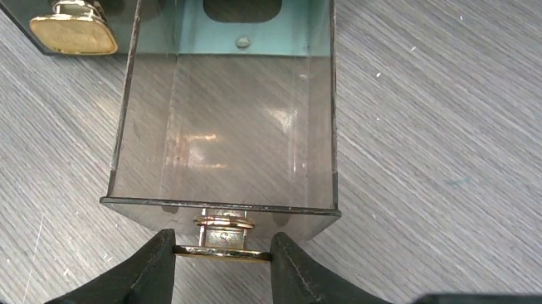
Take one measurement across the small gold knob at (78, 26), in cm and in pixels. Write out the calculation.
Actual size ≈ 3.7 cm
Edge pixels: (30, 26), (107, 26)
Size in pixels = 107 - 30 = 77 px
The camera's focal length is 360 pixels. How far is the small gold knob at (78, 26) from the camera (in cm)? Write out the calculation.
Depth = focal length * actual size / size in pixels = 360 * 3.7 / 77 = 17.3 cm
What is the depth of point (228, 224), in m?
0.135
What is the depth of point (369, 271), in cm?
17.6
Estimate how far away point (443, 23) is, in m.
0.208
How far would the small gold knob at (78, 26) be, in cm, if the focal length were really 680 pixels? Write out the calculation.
Depth = focal length * actual size / size in pixels = 680 * 3.7 / 77 = 32.7 cm
